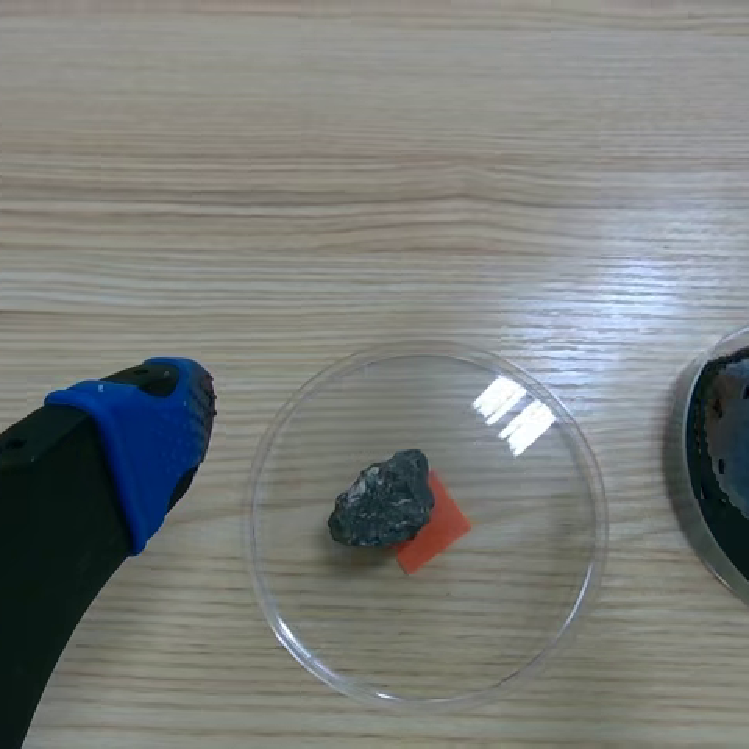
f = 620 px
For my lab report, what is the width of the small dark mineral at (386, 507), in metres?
0.026 m

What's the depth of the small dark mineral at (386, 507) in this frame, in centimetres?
14.8 cm

